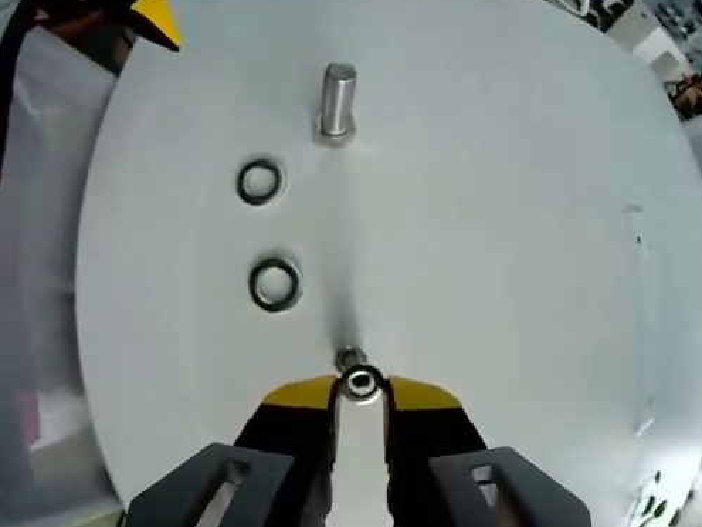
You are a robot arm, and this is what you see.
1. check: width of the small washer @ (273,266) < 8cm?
yes
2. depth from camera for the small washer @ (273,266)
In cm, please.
About 18.8cm from the camera.
